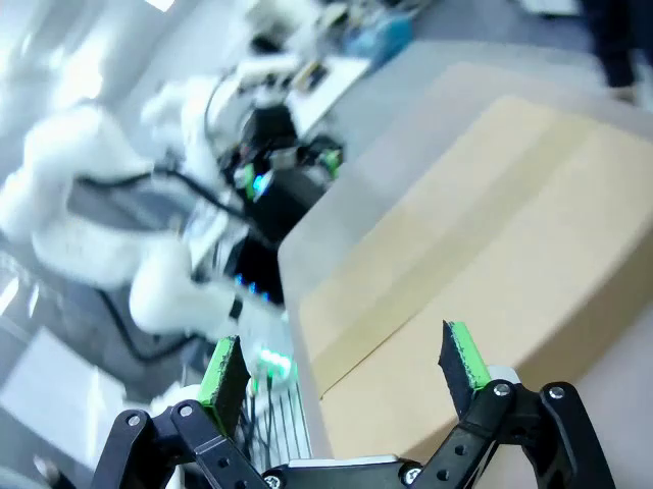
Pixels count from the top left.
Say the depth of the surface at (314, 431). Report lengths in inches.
18 inches

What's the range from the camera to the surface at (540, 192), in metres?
0.26 metres

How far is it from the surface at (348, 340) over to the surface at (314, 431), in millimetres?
197 millimetres

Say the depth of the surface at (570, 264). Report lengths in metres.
0.21 metres

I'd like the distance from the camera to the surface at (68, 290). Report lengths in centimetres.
295 centimetres

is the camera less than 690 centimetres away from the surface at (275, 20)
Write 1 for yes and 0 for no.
1

